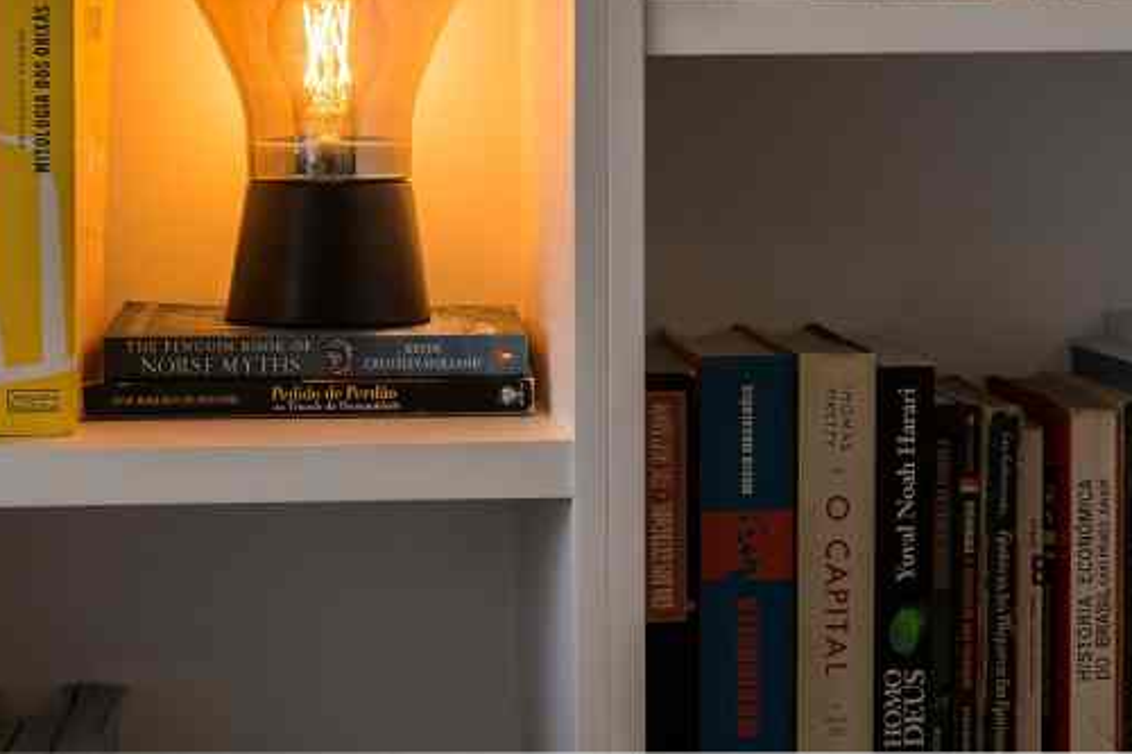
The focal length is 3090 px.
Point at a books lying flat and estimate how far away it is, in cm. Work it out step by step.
Position in the image: (313, 352)
Edge pixels: (109, 343), (526, 347)
Size in the image = sqrt((526 - 109)^2 + (347 - 343)^2) = 417 px
True size: about 18.1 cm
Distance = focal length * true size / size in the image = 3090 * 18.1 / 417 = 134.1 cm
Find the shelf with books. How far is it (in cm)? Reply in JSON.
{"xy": [164, 463], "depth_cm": 128.6}
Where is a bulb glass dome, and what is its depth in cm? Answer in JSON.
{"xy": [327, 16], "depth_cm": 141.1}
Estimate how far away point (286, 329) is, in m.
1.361
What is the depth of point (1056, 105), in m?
1.526
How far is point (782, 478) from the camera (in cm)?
134.9
